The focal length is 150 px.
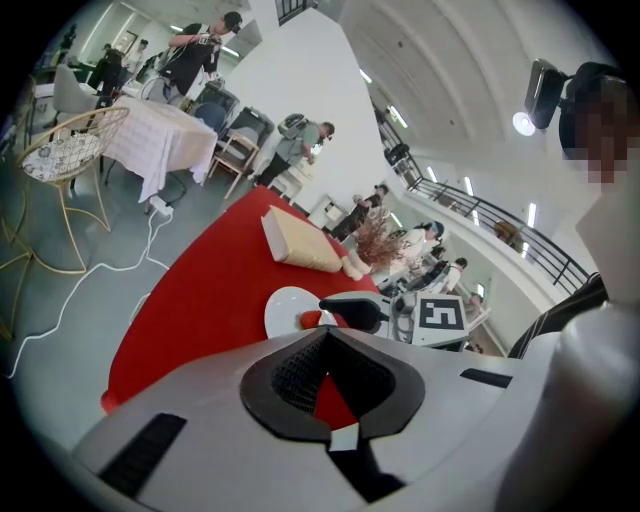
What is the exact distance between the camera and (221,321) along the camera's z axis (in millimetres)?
150

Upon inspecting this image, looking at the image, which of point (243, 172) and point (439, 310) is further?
point (243, 172)

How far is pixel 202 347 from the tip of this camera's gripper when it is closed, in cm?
13.6

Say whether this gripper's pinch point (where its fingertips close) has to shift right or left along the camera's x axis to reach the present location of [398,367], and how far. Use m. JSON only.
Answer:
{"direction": "right", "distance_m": 0.026}

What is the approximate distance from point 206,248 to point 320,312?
0.21 metres

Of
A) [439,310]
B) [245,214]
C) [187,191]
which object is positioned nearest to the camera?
[439,310]

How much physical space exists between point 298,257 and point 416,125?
6.53m

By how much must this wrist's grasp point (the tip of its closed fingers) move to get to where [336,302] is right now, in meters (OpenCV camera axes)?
(0.013, 0.022, 0.123)

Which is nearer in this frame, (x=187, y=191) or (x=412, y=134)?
(x=187, y=191)

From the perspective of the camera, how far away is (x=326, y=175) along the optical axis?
2.94 metres

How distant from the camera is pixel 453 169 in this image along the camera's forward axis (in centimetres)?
373.0

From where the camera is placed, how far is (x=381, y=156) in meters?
2.98

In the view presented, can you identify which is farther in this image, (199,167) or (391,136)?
(391,136)

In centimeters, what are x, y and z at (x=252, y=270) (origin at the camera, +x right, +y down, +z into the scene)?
(-12.0, 2.6, 24.3)

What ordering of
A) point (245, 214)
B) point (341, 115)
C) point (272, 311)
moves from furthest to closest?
point (341, 115), point (245, 214), point (272, 311)

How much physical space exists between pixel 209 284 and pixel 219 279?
1.7 cm

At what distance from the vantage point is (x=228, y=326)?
5.98 inches

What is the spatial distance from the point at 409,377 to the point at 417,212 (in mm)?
5370

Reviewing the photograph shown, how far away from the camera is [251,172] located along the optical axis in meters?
2.52

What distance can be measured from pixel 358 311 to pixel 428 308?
0.11 meters

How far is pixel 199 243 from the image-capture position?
0.19 meters

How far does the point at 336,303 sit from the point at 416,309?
117 millimetres

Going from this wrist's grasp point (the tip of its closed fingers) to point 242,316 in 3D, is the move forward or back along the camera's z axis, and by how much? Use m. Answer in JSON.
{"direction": "forward", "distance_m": 0.065}

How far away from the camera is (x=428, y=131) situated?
3.65m

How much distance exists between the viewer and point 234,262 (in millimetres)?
224

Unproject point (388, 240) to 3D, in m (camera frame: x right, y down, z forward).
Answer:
(0.225, -0.050, 0.497)

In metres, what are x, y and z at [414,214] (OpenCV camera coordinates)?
(3.025, -1.346, 4.491)
